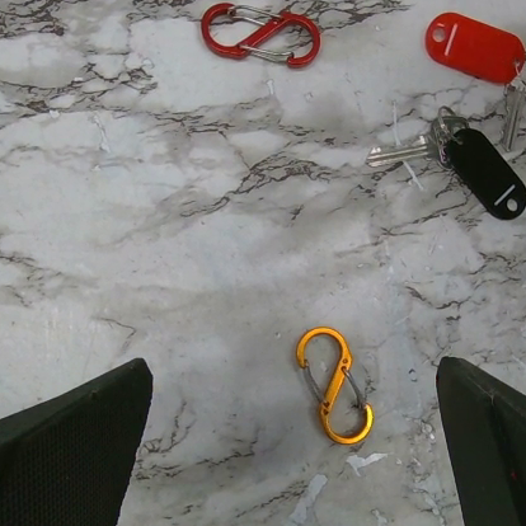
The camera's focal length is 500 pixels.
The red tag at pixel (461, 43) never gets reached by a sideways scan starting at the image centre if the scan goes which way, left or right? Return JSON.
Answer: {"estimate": "left"}
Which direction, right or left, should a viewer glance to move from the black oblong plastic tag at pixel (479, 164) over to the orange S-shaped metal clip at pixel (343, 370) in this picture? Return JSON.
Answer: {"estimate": "left"}
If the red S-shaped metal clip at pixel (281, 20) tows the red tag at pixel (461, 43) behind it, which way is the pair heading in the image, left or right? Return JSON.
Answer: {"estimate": "left"}
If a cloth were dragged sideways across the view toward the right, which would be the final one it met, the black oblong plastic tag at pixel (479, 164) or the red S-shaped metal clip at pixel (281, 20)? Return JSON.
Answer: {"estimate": "the black oblong plastic tag"}
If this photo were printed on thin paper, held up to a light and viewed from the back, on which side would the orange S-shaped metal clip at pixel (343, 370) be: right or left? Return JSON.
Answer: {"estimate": "left"}
